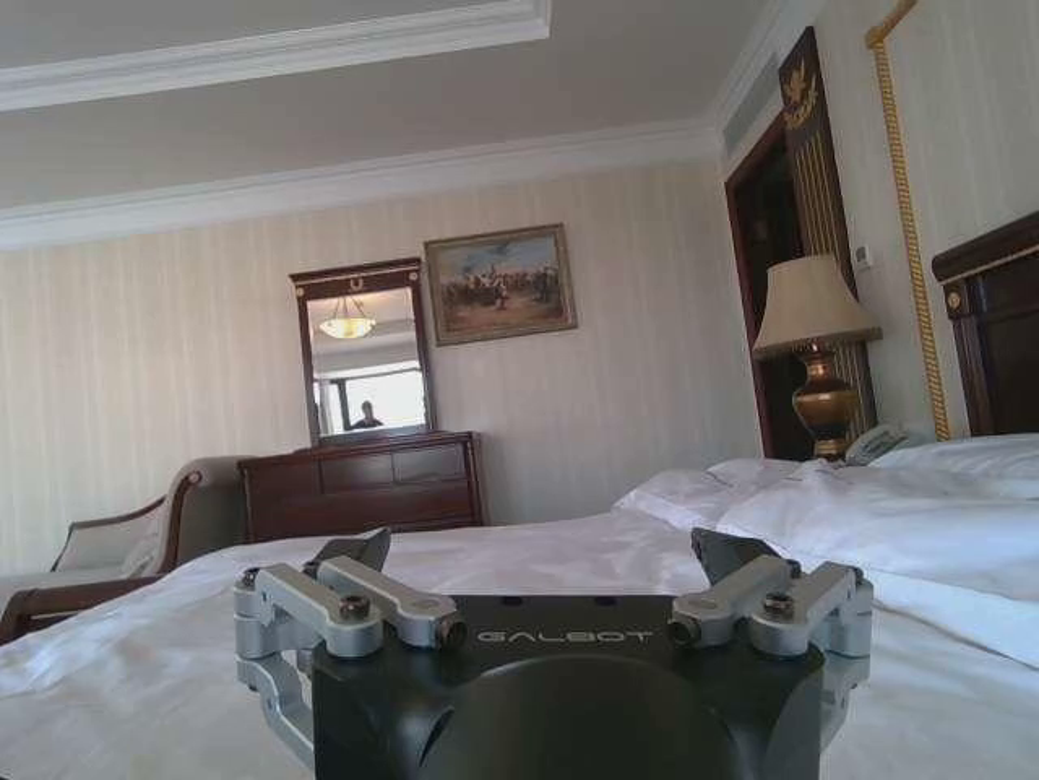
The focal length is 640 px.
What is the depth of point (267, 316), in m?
3.605
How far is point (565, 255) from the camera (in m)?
3.586
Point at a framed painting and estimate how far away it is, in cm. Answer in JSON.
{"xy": [499, 285], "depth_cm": 357.9}
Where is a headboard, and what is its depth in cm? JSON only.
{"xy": [991, 275], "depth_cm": 162.7}
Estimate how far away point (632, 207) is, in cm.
360.0
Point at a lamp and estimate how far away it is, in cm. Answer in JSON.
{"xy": [814, 312], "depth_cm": 215.4}
